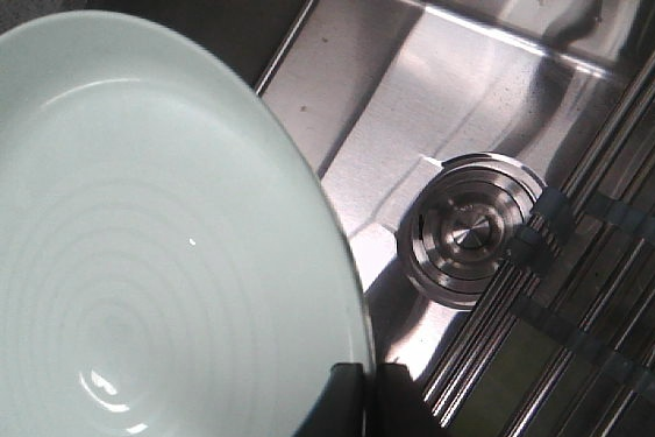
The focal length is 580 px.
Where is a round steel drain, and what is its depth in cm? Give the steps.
Position in the image: (456, 230)
Edge pixels: (420, 291), (504, 156)
Apparent size = sqrt((504 - 420)^2 + (291 - 156)^2) = 159 px
Physical size: about 13.3 cm
Depth = focal length * physical size / apparent size = 580 * 13.3 / 159 = 48.5 cm
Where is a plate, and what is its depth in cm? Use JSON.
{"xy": [182, 309], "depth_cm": 15.3}
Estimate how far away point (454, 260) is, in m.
0.49
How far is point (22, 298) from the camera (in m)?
0.17
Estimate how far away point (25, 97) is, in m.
0.16
